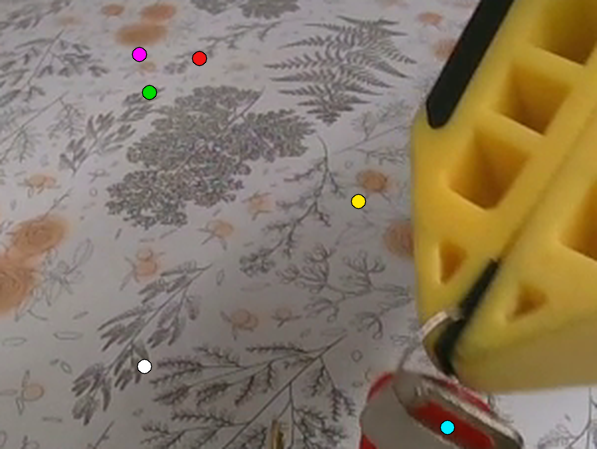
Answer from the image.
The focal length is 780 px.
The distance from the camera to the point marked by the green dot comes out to 52.7 cm.
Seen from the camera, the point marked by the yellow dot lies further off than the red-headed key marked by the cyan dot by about 31.1 cm.
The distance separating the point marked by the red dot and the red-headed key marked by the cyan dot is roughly 47.8 cm.
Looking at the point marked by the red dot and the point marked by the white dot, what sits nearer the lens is the point marked by the white dot.
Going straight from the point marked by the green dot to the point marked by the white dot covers 24.7 cm.
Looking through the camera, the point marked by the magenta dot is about 57.0 cm away.
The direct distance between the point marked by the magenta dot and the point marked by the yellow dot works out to 23.2 cm.
